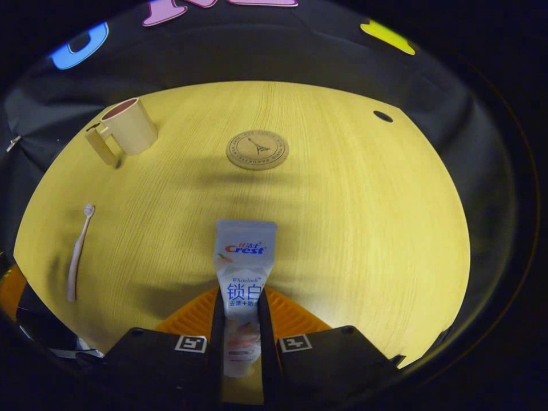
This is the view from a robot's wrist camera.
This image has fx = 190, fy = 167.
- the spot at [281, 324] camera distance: 8.4 centimeters
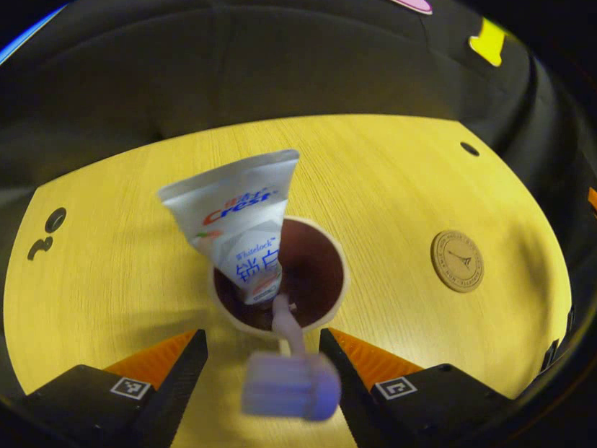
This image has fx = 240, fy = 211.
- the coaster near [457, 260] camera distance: 23.6 centimeters
